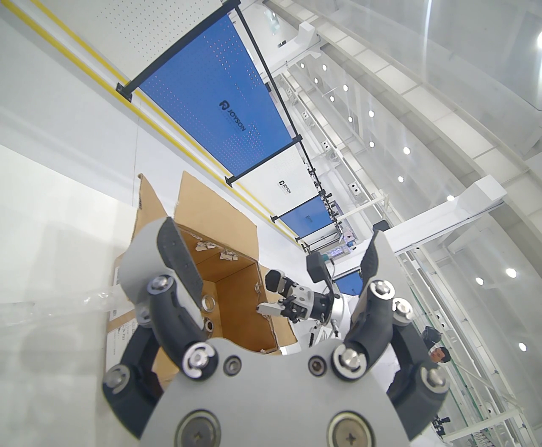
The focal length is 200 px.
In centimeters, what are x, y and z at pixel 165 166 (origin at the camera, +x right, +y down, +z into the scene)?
(-95.1, -48.9, 170.4)

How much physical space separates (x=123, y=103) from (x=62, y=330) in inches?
77.20

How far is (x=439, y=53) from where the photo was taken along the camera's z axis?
6134 millimetres

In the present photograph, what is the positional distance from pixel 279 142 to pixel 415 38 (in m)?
8.311

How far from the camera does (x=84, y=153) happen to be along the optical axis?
1070 millimetres

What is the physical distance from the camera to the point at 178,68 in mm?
1607

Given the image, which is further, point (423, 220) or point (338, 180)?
point (338, 180)

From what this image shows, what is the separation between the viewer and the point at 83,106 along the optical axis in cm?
119.1

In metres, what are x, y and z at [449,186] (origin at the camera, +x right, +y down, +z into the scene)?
(6.031, -1.301, 6.761)

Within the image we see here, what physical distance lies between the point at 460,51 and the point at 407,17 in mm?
2286

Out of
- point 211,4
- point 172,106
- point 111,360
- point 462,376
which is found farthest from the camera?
point 462,376

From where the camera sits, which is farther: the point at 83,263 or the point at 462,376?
the point at 462,376

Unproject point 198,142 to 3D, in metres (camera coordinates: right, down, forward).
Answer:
(-0.867, -0.905, 2.224)

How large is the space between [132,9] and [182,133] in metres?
1.053

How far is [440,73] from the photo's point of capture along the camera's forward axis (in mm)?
6389

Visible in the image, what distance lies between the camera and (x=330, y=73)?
954.9cm

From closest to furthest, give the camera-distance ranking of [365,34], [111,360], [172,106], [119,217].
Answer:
[111,360]
[119,217]
[172,106]
[365,34]

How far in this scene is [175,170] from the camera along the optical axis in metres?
1.821

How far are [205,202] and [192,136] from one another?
205.0cm

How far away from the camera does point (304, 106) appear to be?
29.881ft

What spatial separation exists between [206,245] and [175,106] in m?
1.970

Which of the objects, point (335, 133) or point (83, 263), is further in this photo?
point (335, 133)

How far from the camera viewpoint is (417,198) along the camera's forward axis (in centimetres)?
791.8
